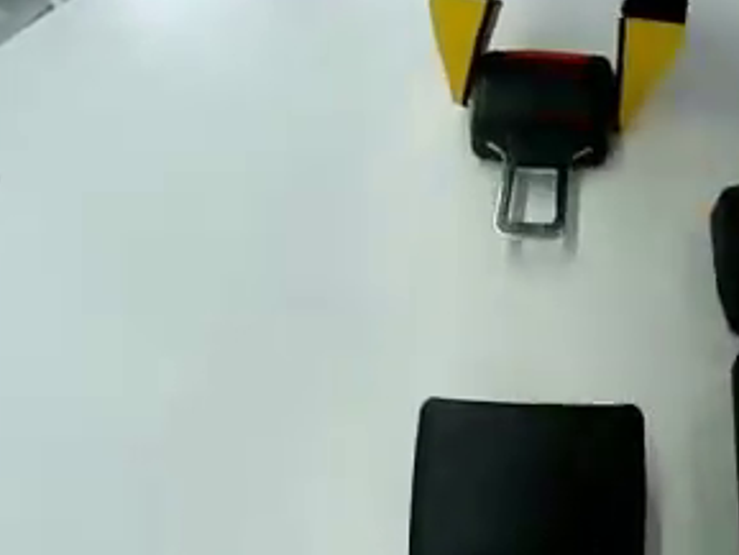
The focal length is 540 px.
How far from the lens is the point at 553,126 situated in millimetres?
177

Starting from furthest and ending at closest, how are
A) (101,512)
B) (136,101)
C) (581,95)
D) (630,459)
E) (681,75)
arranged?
(136,101) > (681,75) > (581,95) > (101,512) > (630,459)

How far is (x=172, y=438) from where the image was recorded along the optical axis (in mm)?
162

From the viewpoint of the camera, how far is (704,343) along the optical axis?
13.3 cm

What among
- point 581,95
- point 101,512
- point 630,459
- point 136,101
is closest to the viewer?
point 630,459

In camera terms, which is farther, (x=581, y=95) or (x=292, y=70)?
(x=292, y=70)

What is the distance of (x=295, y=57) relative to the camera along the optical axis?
0.266 m

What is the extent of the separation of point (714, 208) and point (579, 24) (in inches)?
5.45

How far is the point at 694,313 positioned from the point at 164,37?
14.38 inches

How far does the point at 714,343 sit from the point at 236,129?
0.213 meters

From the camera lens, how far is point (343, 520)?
0.134 m

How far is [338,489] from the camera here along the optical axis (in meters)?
0.139

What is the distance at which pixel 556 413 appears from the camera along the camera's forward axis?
0.102m

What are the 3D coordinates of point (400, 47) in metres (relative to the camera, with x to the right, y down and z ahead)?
(0.009, -0.112, 0.248)

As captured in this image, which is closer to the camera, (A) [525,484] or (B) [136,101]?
(A) [525,484]

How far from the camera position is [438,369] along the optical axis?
0.150m

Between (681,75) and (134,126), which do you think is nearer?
(681,75)

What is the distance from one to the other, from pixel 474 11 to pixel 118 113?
0.706 ft

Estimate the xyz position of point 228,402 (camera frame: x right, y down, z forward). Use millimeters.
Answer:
(-45, 37, 163)

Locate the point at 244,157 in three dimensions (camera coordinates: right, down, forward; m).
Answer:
(-0.055, -0.052, 0.227)

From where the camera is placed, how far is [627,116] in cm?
18.3

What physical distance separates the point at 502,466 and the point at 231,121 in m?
0.206

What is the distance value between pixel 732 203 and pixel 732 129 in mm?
70
